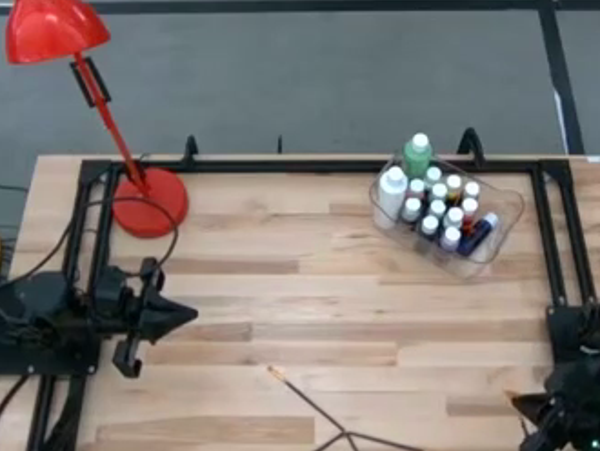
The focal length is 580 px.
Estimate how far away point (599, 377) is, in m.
0.74
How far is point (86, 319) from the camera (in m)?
0.83
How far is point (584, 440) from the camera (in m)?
0.69
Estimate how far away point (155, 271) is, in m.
0.89
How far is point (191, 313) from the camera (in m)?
0.83
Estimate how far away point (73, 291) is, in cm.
80.2
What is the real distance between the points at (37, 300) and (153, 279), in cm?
17.0
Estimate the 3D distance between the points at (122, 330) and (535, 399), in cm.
57.9
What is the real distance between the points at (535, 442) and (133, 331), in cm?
54.8
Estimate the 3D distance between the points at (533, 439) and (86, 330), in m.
0.62
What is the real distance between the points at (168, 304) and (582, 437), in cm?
57.0
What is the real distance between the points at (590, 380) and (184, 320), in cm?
53.9
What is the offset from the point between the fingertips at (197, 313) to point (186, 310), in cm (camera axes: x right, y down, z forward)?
-1.5, -0.6, -0.3
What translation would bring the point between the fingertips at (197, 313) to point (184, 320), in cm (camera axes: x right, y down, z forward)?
-1.8, 1.0, 0.0
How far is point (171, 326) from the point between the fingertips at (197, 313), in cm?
4.2
